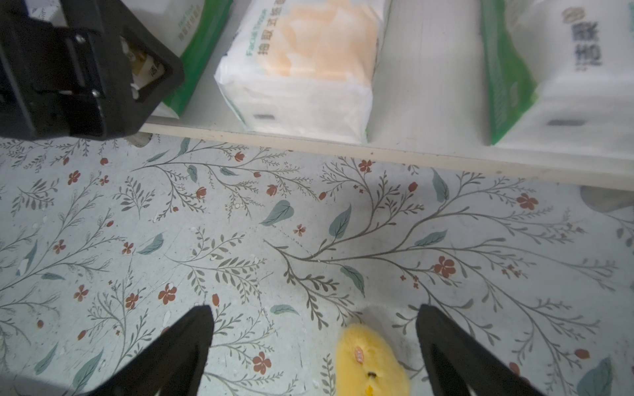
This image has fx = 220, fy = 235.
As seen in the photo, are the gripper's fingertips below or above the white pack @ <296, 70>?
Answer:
Below.
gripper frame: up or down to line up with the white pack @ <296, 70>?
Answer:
Up.
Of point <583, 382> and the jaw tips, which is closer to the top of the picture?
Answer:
The jaw tips.
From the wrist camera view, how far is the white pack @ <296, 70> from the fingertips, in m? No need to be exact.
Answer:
0.11 m.
